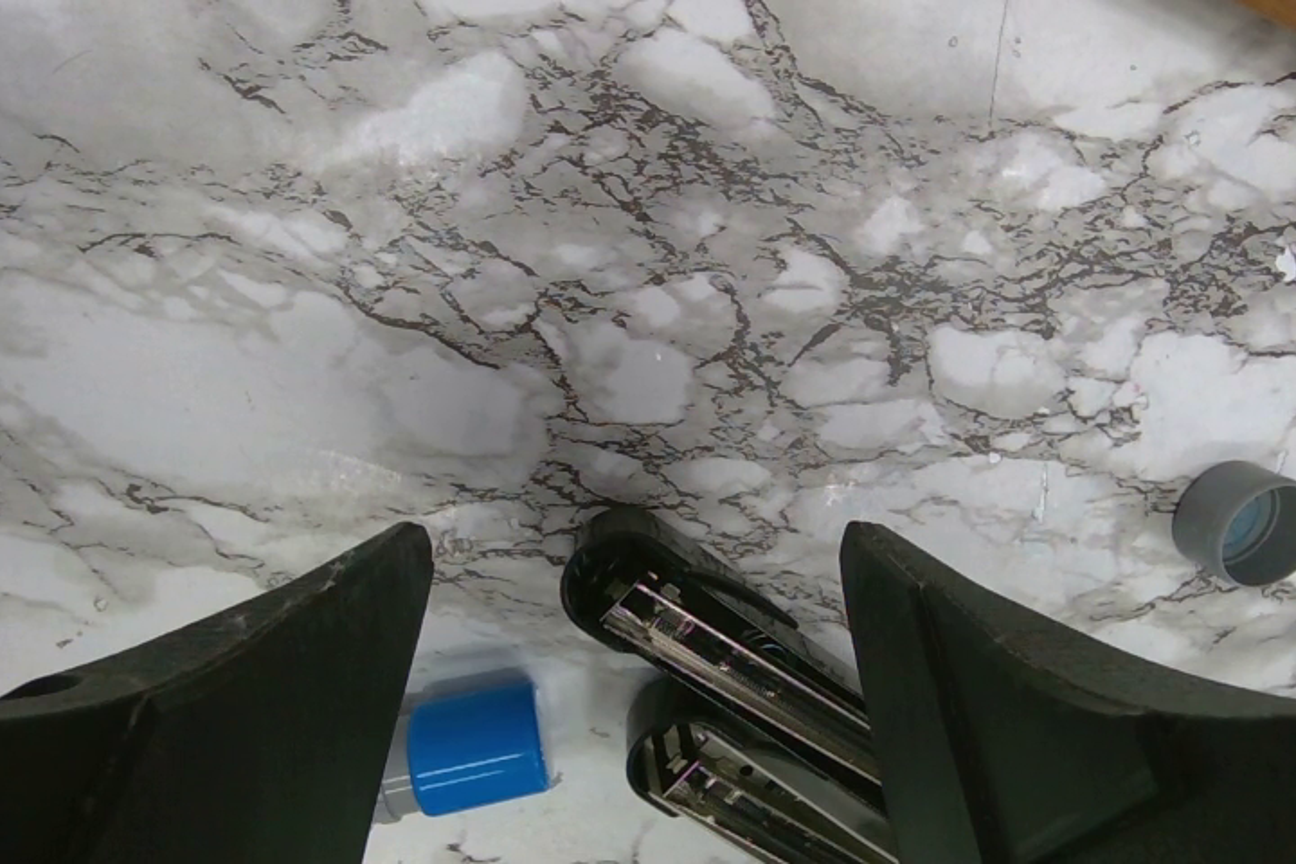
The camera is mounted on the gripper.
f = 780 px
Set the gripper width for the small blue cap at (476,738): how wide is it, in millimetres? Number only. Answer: 31
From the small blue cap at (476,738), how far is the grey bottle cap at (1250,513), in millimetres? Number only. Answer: 223
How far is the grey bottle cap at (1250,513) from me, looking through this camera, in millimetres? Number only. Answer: 223
